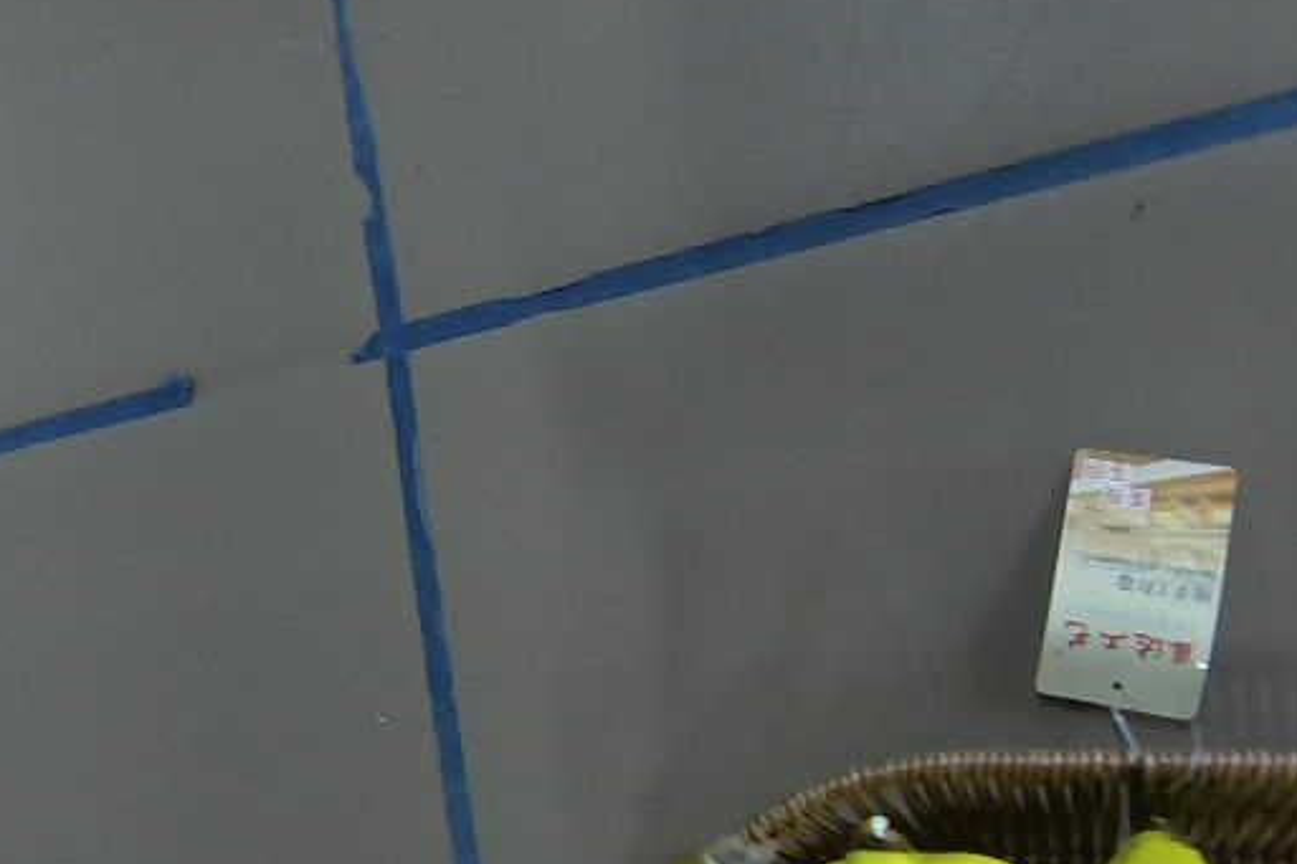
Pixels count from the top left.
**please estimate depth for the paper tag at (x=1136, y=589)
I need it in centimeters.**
32.9 cm.

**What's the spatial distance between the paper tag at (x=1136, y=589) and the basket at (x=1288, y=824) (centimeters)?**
7.2 cm.

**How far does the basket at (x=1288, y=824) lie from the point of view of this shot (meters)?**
0.302 m.

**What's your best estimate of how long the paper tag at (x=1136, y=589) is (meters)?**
0.072 m.

